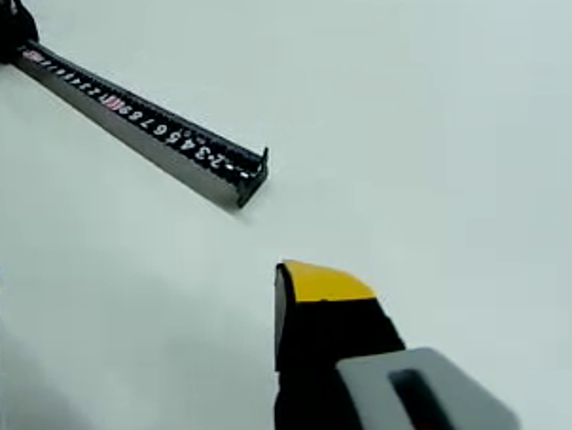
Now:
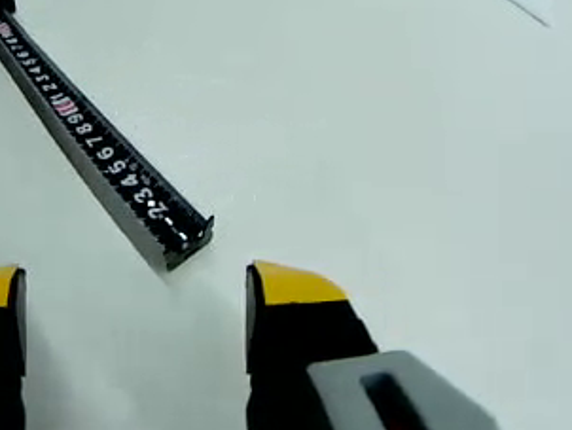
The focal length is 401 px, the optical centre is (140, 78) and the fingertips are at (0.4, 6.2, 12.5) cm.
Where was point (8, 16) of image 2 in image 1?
[35, 44]
